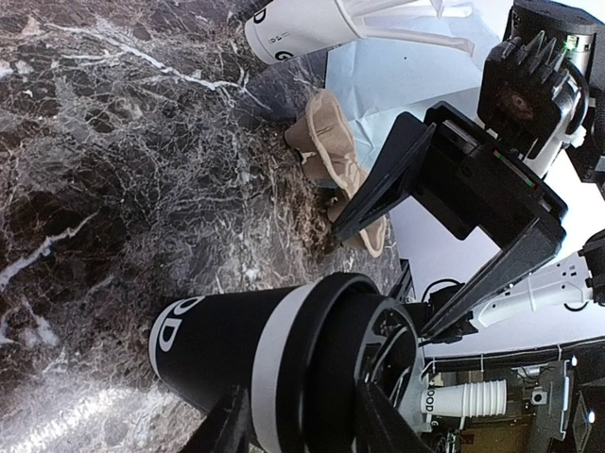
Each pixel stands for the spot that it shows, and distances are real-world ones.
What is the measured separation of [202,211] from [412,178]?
0.467 feet

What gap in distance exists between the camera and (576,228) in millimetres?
508

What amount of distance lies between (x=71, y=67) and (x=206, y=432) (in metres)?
0.196

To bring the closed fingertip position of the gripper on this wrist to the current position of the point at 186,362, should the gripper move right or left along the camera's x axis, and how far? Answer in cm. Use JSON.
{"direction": "left", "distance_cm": 5.0}

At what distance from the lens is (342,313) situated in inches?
4.14

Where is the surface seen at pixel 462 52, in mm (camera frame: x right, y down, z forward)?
(217, -226, 336)

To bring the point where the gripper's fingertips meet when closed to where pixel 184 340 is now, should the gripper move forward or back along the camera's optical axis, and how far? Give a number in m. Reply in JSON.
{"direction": "forward", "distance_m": 0.046}

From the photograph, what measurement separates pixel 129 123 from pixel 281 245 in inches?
6.76

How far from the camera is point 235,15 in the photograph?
0.956 ft

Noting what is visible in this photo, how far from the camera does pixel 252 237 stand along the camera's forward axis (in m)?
0.265

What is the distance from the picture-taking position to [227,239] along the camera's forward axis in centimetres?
23.9

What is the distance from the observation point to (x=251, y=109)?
292 millimetres

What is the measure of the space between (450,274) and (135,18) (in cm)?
74.4

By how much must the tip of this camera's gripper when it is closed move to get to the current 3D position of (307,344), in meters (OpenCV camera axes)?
(0.002, -0.018, 0.003)

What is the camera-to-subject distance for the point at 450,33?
1.162 feet

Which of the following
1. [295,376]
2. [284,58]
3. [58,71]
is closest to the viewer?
[295,376]

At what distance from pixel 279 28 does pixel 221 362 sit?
30.1 centimetres

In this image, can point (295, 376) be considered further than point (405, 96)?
No

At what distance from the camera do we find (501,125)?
117mm

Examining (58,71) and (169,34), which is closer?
(58,71)

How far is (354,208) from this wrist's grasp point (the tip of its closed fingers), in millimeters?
99

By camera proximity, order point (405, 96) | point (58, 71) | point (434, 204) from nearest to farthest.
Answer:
point (58, 71) < point (434, 204) < point (405, 96)

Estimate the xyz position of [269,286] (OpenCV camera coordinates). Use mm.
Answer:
(-21, 50, 274)

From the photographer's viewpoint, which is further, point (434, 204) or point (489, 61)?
point (434, 204)

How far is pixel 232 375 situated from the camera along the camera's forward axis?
0.353 feet

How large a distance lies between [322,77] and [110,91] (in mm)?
370

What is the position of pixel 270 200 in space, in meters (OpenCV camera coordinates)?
(-0.021, -0.025, 0.294)
